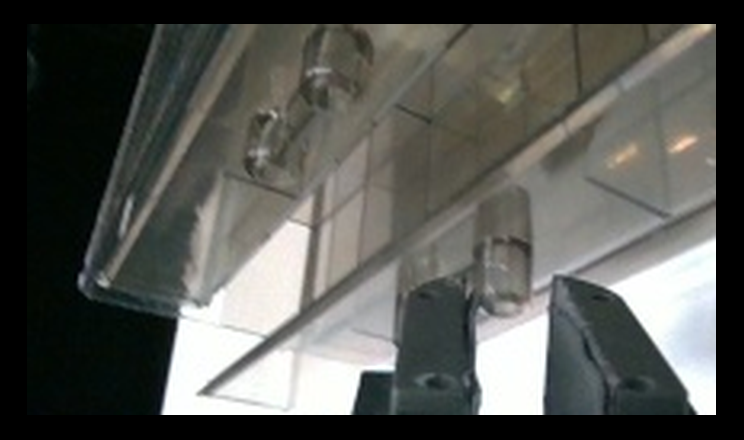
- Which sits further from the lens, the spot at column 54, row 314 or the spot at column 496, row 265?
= spot at column 54, row 314
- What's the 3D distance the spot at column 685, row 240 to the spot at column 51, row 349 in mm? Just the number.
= 1215
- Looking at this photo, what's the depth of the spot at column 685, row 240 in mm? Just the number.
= 148
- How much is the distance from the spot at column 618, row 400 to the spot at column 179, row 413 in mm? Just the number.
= 522
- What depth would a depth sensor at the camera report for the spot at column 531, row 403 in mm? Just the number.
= 179
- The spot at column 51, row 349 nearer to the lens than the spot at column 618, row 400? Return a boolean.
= false
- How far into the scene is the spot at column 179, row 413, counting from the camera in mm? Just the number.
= 541
